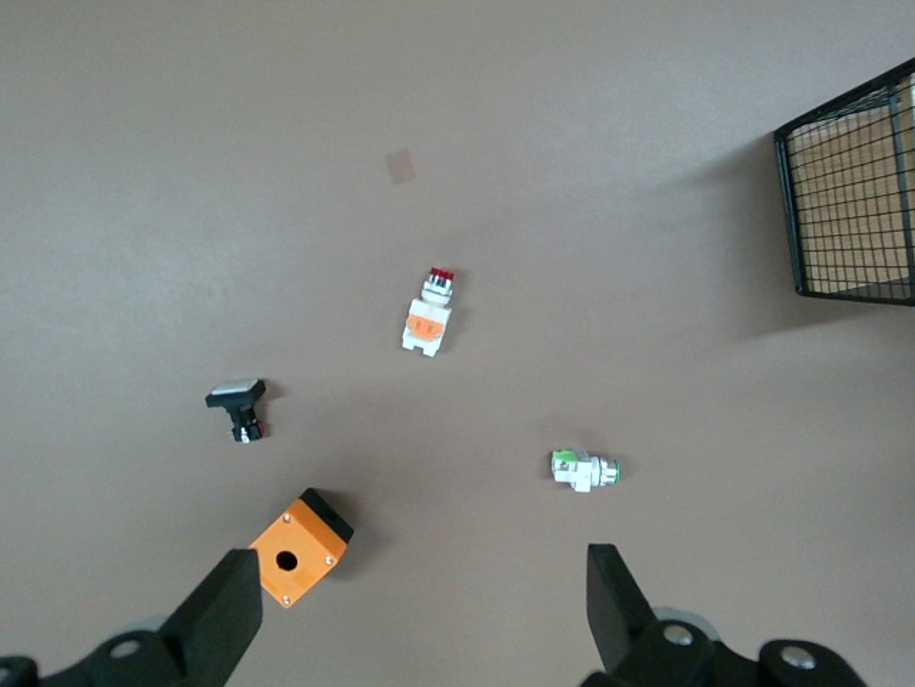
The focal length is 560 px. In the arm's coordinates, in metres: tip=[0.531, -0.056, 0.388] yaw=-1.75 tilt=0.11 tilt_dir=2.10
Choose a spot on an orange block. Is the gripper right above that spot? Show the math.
Orange block: at (303, 544)
Where the gripper would land: (484, 349)
Gap right in the picture ~ -0.173 m
Gap up in the picture ~ -0.179 m
Picture right, in the arm's axes = (cos(yaw), sin(yaw)) = (cos(-1.75), sin(-1.75)) = (-0.178, -0.984)
Picture up, in the arm's axes = (-sin(yaw), cos(yaw)) = (0.984, -0.178)
Move = gap right * picture right + gap up * picture up = -0.173 * (-0.178, -0.984) + (-0.179) * (0.984, -0.178) = (-0.145, 0.202) m
Goal = tip + move = (0.531, -0.056) + (-0.145, 0.202) = (0.386, 0.146) m
Length of the move = sqrt((-0.145)**2 + 0.202**2) = 0.249 m
Lined up (within 0.02 m)? 0.249 >= 0.02, so no
